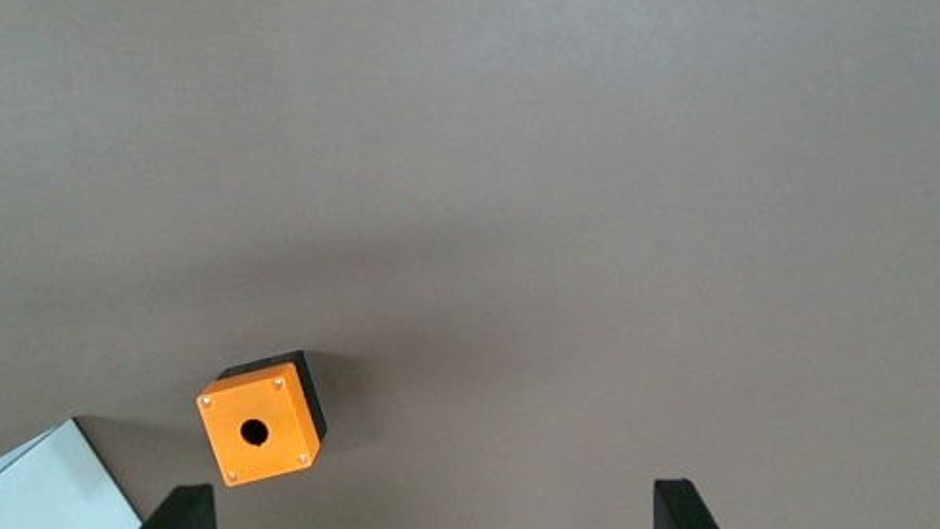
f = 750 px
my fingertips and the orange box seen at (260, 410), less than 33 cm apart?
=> No
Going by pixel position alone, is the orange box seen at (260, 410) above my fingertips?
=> Yes
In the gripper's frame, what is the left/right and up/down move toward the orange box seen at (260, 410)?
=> 15.9 cm to the left, 13.2 cm down
